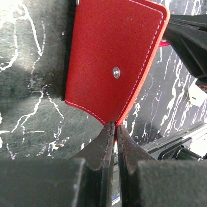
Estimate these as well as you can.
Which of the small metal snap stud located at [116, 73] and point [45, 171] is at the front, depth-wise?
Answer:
point [45, 171]
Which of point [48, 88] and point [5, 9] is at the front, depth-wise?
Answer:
point [5, 9]
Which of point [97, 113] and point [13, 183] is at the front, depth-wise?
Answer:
point [13, 183]
